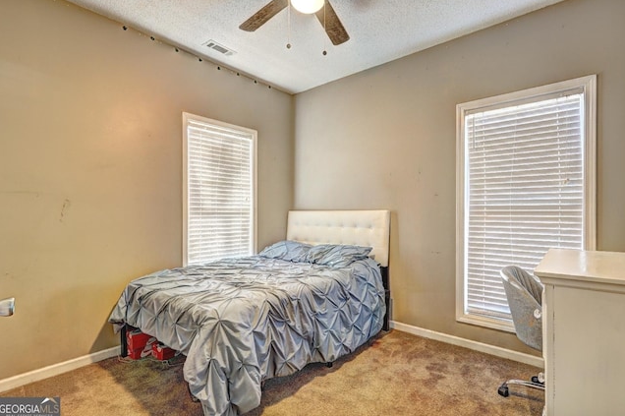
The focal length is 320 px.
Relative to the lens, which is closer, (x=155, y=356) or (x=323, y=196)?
(x=155, y=356)

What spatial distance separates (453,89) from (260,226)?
2.57 metres

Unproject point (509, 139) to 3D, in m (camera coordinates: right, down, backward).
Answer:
(1.68, -0.59, -2.72)

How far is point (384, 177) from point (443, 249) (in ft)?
3.14

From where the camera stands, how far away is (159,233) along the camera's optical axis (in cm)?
302

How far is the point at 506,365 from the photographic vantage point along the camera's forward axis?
2.57m

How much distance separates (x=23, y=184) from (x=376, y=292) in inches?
118

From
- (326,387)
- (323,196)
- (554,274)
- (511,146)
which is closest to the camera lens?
(554,274)

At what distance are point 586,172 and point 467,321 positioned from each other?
1524mm

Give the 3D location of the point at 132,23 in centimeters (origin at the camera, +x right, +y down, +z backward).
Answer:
(-157, -161, -278)

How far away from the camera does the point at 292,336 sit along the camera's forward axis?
221 centimetres

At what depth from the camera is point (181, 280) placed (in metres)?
2.55

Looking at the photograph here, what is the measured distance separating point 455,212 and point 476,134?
74cm

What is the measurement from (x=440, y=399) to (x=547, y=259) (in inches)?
45.8

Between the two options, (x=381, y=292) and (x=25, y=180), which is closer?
(x=25, y=180)

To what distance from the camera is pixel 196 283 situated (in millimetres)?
2481

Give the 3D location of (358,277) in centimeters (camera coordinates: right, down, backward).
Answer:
(42, 64, -291)

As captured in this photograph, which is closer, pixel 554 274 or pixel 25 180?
pixel 554 274

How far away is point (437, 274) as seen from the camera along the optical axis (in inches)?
122

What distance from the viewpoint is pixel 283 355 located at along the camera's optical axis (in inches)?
83.1

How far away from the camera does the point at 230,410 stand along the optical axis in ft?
5.79

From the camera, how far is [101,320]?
8.83 ft

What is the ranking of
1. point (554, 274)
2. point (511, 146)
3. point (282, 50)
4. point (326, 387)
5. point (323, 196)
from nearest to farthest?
point (554, 274) < point (326, 387) < point (511, 146) < point (282, 50) < point (323, 196)
